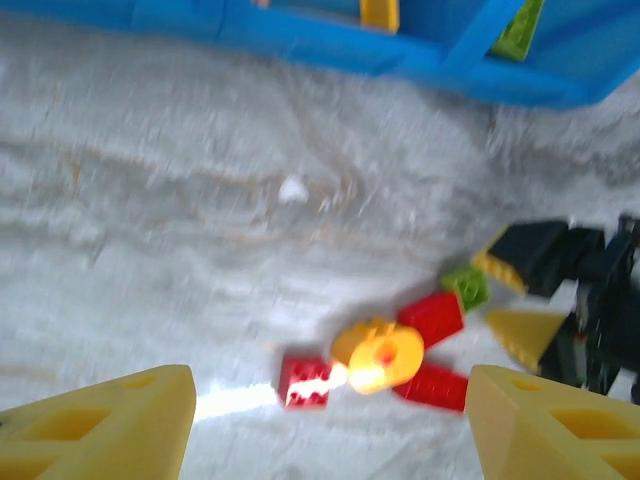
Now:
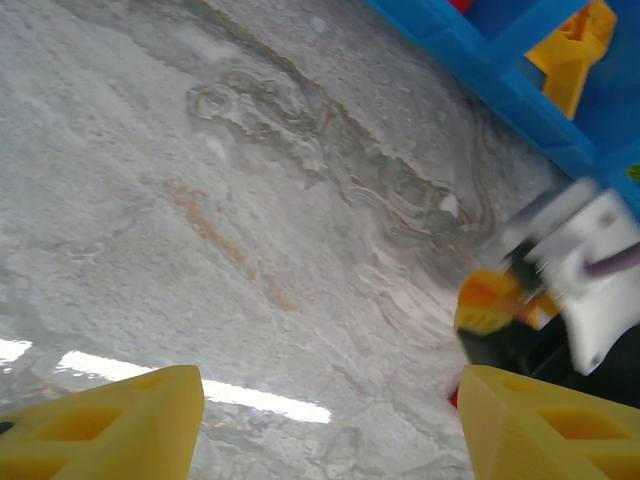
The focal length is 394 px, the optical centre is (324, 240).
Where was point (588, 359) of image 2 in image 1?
moved
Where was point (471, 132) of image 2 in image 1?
[281, 93]
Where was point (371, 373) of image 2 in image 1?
[280, 407]
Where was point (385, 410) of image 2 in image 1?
[316, 433]
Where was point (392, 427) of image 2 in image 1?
[333, 444]
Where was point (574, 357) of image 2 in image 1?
moved
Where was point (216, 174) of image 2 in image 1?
out of view
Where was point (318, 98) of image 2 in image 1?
[49, 156]
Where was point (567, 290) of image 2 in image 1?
moved
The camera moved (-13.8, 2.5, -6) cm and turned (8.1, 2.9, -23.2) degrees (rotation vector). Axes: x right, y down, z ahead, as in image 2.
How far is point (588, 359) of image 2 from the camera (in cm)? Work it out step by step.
Same point in image 1: it moved, so can't triangulate
Depth by eye ≈ 18.4 cm
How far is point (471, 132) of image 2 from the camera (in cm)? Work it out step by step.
Same point in image 1: (281, 93)
Lens distortion: small
Without the rotation = (281, 93) rotated by (-8.1, -2.9, 23.2) degrees = (312, 143)
Shift in x = 312 - 471 = -159 px
Pixels from centre = 312 - 324 = -12 px
Depth = (focal length * move right - pixels from centre * move ahead) / shift = (394 * (-13.8) - (-12) * (-6)) / (-159) = (-5437.2 - 72) / (-159) = -5509.2 / (-159) = 34.6 cm
